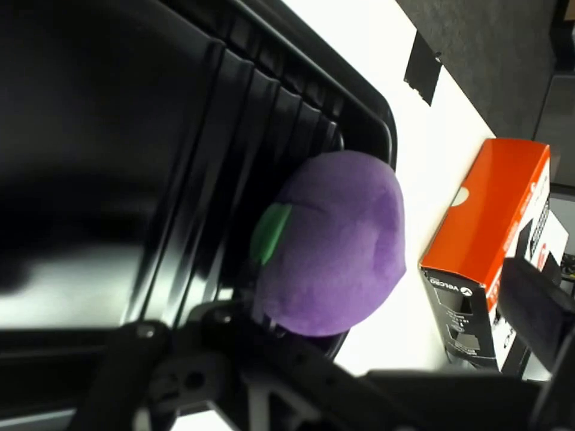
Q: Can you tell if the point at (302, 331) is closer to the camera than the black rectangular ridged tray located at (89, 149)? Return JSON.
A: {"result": false}
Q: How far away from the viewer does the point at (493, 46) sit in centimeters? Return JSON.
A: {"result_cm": 244.9}
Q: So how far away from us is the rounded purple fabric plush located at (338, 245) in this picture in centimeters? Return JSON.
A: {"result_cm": 17.2}
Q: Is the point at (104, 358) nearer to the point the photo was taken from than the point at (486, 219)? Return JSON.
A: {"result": true}
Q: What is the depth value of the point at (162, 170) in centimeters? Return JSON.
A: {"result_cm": 16.2}
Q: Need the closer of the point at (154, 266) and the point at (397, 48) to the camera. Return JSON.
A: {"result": "point at (154, 266)"}
